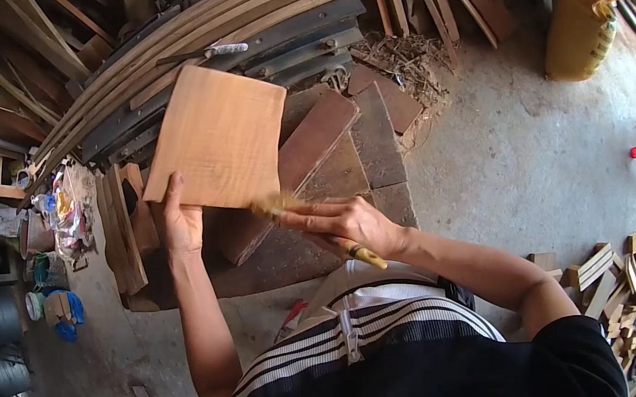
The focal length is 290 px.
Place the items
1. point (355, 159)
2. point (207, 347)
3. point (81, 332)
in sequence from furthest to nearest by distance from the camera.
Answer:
point (81, 332), point (355, 159), point (207, 347)

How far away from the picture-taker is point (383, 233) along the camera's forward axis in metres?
0.35

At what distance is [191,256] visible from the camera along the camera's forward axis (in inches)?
14.39

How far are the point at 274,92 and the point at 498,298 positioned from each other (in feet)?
1.41

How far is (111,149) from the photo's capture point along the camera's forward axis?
0.77m

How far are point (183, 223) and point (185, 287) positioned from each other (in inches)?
3.50

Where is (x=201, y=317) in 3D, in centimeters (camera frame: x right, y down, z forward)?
(-15.5, 16.1, 33.9)

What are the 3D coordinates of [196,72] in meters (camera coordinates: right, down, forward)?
(-0.158, -0.171, 0.330)

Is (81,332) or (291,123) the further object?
(81,332)

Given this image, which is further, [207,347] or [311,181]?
[311,181]

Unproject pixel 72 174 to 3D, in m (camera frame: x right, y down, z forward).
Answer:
(-2.205, -0.237, 1.861)

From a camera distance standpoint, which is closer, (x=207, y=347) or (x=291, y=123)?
(x=207, y=347)

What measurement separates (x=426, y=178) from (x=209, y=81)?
1.14m

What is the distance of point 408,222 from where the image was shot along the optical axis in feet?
1.63

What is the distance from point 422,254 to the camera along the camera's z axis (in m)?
0.34

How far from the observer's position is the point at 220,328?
0.35 meters

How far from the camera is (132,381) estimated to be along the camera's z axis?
1.55 meters

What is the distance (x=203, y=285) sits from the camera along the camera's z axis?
368mm

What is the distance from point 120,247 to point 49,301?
222.8 cm

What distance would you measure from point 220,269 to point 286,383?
0.39 meters

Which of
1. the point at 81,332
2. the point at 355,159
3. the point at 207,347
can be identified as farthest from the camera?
the point at 81,332

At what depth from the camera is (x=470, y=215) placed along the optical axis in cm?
121.8

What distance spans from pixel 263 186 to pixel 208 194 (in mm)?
90
